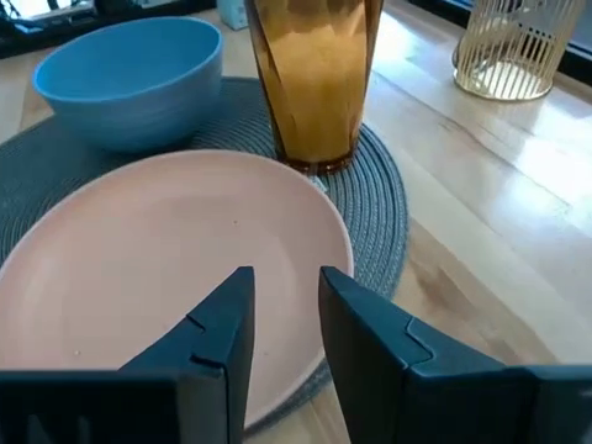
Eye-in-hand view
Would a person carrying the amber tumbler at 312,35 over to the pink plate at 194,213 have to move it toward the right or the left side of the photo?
Left
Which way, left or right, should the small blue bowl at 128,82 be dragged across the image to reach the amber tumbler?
Right
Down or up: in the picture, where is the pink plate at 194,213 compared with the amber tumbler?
Down
